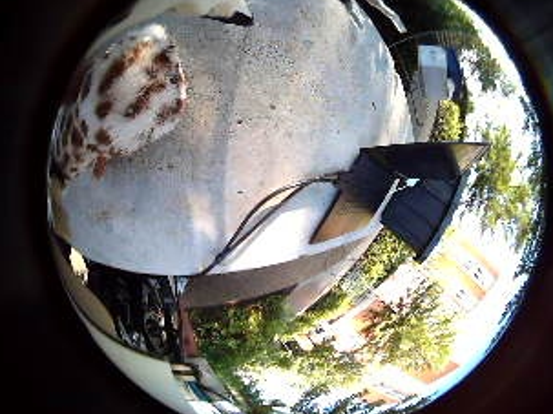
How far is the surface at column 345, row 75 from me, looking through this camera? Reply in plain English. The z-distance from the camera to the surface at column 345, row 75 is 12.6 cm.
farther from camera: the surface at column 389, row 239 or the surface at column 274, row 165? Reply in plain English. Of the surface at column 389, row 239 and the surface at column 274, row 165, the more remote from the camera is the surface at column 389, row 239.
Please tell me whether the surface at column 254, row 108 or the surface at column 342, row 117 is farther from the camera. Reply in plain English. Between the surface at column 254, row 108 and the surface at column 342, row 117, the greater distance from the camera belongs to the surface at column 342, row 117.
